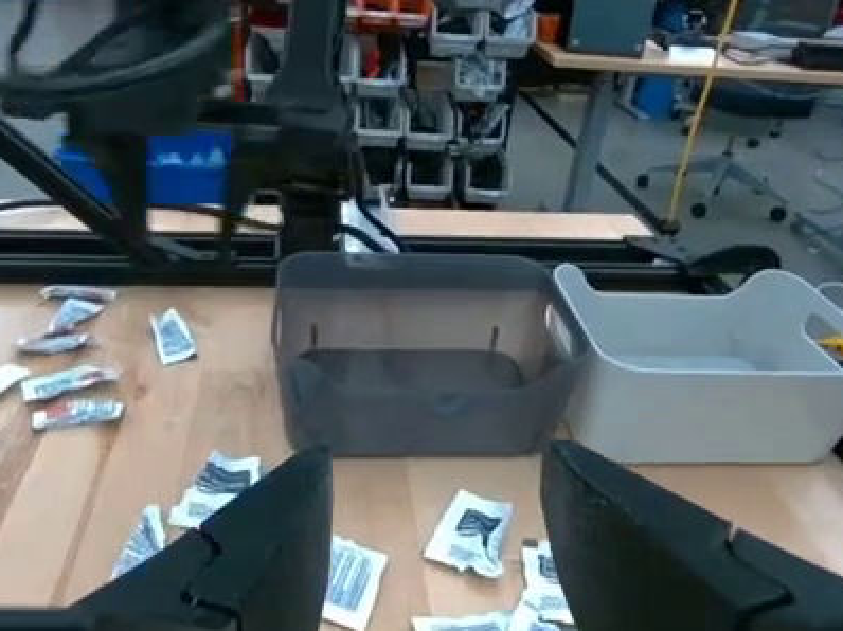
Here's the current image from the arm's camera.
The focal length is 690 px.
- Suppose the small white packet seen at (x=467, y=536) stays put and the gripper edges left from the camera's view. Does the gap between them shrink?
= no
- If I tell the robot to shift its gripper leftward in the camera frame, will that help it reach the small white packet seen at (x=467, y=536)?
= no
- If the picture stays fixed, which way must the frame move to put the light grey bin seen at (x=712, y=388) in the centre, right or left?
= right
